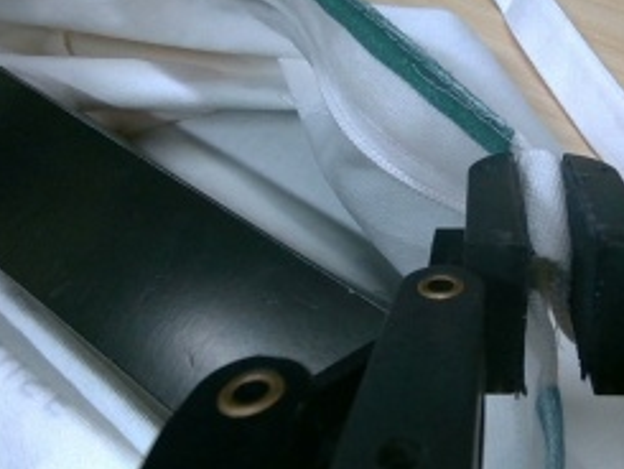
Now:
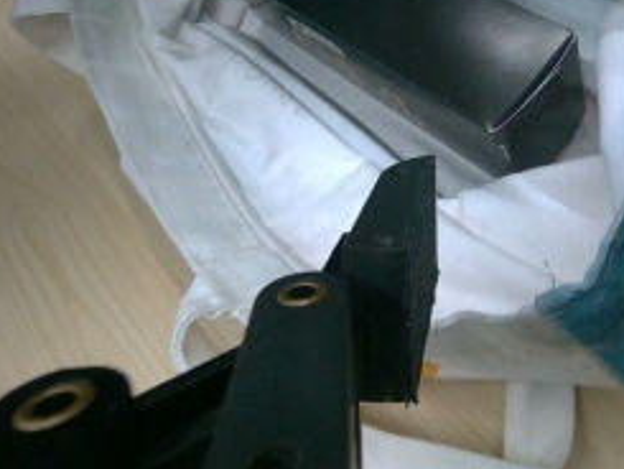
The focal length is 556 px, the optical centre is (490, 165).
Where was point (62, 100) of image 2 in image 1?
out of view
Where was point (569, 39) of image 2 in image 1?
hidden
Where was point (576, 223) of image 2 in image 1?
out of view
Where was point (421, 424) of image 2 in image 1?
out of view
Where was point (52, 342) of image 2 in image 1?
out of view
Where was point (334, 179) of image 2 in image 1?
out of view
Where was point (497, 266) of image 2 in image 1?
out of view
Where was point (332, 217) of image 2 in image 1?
out of view
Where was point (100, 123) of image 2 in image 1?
out of view
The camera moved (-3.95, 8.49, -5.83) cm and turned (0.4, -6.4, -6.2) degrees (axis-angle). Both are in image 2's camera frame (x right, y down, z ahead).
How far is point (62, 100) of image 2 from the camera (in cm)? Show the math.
Same point in image 1: out of view, so can't triangulate
Estimated depth ≈ 30.2 cm
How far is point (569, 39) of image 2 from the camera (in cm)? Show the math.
Same point in image 1: hidden, so can't triangulate
Estimated depth ≈ 19.3 cm
